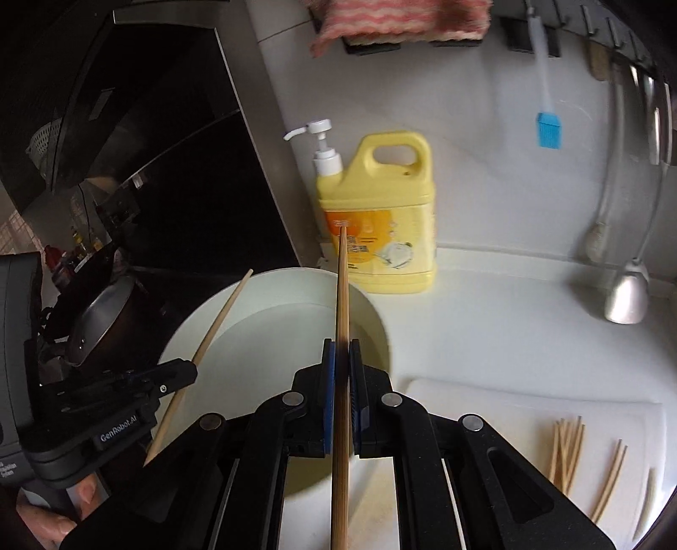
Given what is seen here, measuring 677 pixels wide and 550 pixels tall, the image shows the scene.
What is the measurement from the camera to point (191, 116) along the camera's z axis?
0.266 m

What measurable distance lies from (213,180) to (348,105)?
224 millimetres

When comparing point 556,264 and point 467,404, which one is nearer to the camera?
point 467,404

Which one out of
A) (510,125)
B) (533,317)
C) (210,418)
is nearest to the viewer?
(210,418)

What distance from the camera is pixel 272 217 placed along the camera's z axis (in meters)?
0.355

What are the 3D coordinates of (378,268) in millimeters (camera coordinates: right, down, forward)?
(49, -27, 339)

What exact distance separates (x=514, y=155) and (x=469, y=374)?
273 millimetres

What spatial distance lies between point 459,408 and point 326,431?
211 mm

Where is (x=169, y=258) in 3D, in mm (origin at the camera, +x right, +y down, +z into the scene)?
(-442, -78, 565)

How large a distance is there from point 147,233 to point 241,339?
18.41 inches

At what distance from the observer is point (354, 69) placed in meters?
0.240

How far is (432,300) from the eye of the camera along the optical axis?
0.351m

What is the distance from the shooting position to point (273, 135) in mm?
310

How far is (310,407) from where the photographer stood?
0.078 metres

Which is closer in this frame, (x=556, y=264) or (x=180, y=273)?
(x=556, y=264)

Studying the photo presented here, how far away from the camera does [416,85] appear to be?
23.2cm

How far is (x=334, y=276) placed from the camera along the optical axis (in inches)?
12.08

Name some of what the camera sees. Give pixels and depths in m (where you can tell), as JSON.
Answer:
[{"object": "white cutting board", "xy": [486, 406], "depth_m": 0.214}, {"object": "white worktop", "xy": [486, 321], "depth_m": 0.300}, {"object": "metal ladle", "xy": [626, 296]}, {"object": "blue silicone brush", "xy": [549, 126]}, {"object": "pink striped cloth", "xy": [397, 21]}, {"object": "yellow detergent bottle", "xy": [381, 220], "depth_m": 0.288}]
